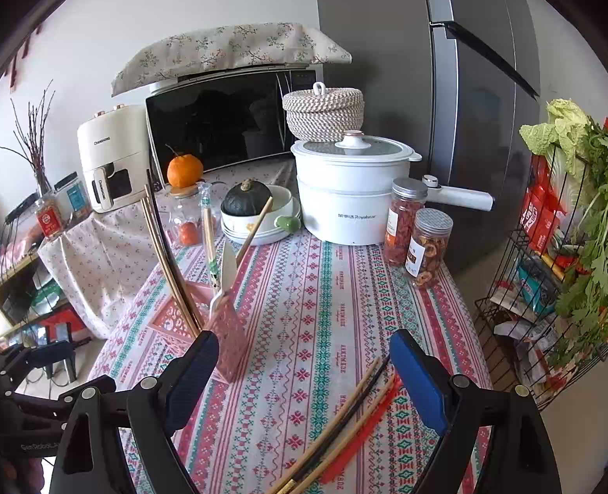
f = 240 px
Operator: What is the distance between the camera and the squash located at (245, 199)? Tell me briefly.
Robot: 0.45 metres, roughly.
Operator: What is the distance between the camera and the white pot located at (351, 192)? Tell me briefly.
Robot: 0.38 metres, roughly.
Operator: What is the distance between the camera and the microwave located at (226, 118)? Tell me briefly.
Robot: 0.52 metres, roughly.
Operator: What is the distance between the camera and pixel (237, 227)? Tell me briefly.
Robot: 0.45 metres, roughly.
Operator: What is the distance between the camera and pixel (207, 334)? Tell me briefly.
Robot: 0.10 metres, roughly.
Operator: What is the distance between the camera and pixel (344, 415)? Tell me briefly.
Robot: 0.21 metres, roughly.
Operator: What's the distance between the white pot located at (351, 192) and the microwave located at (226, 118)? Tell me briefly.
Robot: Roughly 0.39 metres.
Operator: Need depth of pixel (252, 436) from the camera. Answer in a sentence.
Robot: It's 0.19 metres away.
